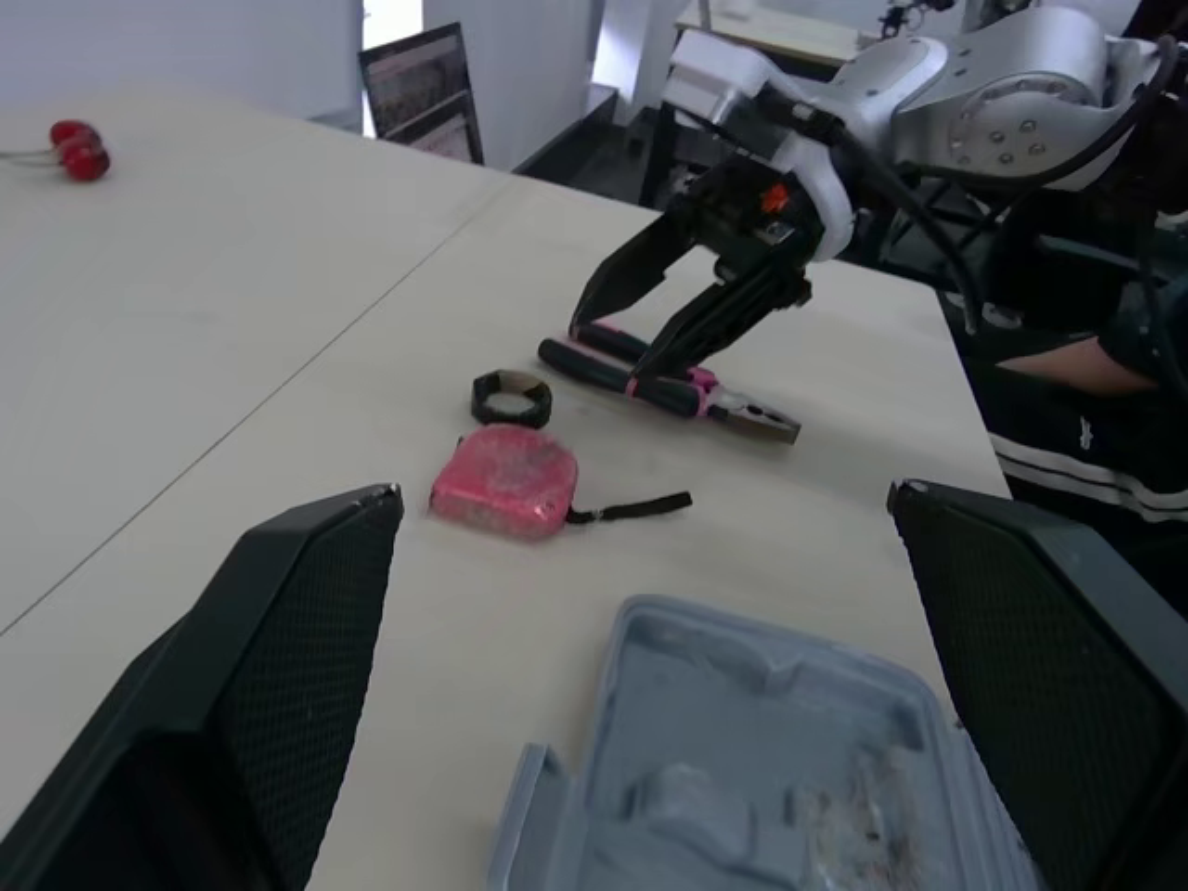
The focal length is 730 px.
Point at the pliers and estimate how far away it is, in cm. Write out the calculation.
Location: (695, 394)
Endpoints: (547, 338), (798, 424)
Size in the image = sqrt((798 - 547)^2 + (424 - 338)^2) = 265 px
Physical size: about 15.7 cm
Distance from the camera = focal length * physical size / size in the image = 730 * 15.7 / 265 = 43.2 cm
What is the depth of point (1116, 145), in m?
0.282
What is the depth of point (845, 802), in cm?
23.7
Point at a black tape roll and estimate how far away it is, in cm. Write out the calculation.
Location: (496, 381)
Endpoints: (471, 395), (549, 401)
Size in the image = sqrt((549 - 471)^2 + (401 - 395)^2) = 78 px
Physical size: about 4.1 cm
Distance from the camera = focal length * physical size / size in the image = 730 * 4.1 / 78 = 38.4 cm
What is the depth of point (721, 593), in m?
0.318
